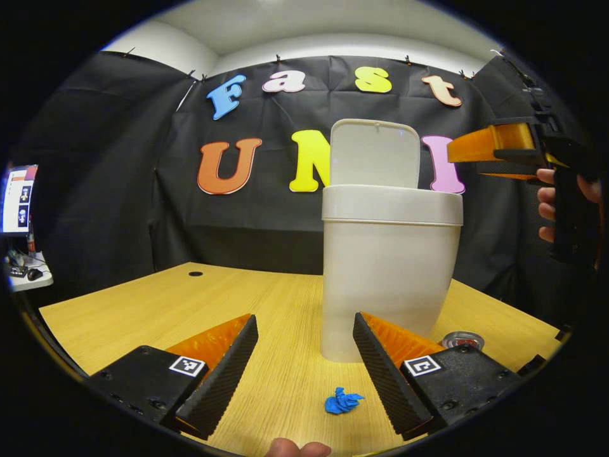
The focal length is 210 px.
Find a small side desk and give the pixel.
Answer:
[33, 284]

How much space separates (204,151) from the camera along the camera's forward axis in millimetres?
849

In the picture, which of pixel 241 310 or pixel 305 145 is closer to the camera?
pixel 241 310

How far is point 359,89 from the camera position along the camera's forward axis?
2.512 feet

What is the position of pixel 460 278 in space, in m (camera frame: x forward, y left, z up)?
(0.649, -0.665, -0.241)

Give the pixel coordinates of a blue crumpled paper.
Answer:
(343,400)

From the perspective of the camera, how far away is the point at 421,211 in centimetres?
20.5

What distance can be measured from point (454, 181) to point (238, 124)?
1.04 m

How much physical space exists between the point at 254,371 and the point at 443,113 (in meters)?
1.19

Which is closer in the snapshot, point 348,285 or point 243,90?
point 348,285

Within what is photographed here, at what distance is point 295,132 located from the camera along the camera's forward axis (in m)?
0.81

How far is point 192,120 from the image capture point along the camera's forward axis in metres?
0.85

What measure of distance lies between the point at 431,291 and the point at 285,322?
0.994 ft

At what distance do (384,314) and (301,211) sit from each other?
2.013ft

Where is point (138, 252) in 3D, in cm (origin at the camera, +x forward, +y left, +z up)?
(72.1, 79.5, -12.2)

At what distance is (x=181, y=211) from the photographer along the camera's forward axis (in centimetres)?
82.5

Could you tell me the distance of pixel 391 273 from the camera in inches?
8.47

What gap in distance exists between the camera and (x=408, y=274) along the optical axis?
0.697ft

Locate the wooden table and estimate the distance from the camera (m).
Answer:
(160,304), 0.381 m

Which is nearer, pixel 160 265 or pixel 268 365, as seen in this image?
pixel 268 365

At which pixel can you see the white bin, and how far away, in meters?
(391, 272), 0.215 meters
